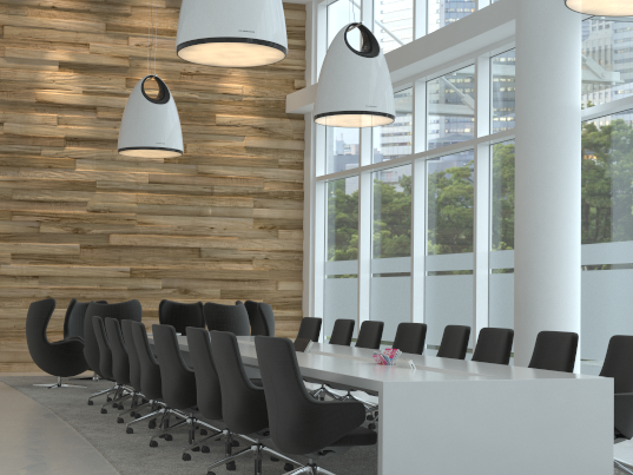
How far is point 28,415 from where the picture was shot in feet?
33.3

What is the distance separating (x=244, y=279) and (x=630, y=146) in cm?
799

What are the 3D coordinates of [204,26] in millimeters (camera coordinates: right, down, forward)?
(-839, -1575, 7830)

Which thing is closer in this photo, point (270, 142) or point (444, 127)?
point (444, 127)

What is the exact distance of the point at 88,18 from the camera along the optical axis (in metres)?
16.6

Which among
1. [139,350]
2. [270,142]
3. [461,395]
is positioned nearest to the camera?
[461,395]

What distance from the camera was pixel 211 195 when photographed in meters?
17.1

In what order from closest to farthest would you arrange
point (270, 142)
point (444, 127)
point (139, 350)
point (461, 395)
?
point (461, 395)
point (139, 350)
point (444, 127)
point (270, 142)

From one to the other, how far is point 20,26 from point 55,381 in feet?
18.9

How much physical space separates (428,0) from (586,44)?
147 inches

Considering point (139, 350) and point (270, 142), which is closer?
point (139, 350)

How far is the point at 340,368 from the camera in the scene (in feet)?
22.1

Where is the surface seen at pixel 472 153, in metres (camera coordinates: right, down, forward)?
(1.98, -1.06, 13.49)

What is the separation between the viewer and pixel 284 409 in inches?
230

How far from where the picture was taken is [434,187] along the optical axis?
47.0 feet

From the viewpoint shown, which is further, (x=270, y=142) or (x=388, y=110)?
(x=270, y=142)

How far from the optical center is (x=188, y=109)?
17.0m

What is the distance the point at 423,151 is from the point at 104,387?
5293 millimetres

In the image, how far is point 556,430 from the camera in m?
6.10

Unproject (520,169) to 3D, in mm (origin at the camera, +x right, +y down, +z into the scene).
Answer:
(2072, -693, 10797)

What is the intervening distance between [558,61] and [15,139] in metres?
8.88

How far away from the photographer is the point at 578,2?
679cm

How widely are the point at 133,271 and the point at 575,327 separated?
319 inches
